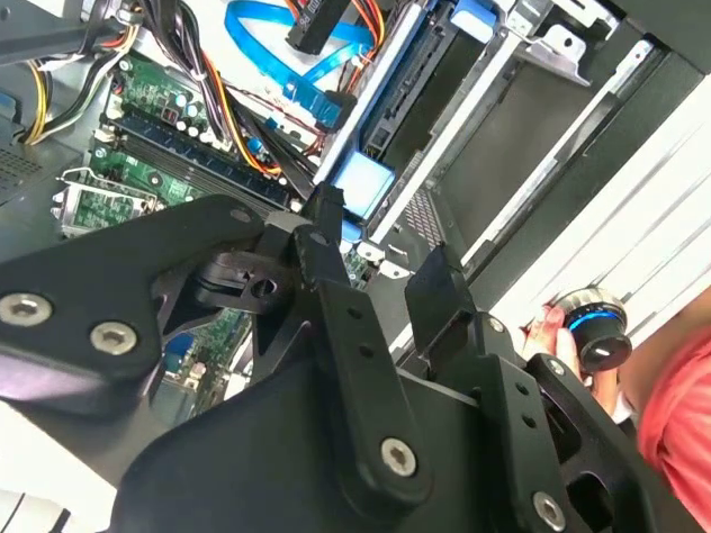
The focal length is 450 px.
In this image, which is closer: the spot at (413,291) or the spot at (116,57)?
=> The spot at (413,291)
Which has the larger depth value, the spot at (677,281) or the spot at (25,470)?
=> The spot at (677,281)
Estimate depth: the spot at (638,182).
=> Around 0.371m
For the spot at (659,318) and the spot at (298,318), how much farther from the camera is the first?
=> Around 0.351m
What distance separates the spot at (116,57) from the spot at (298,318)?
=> Around 0.293m
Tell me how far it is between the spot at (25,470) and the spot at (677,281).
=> Around 0.507m
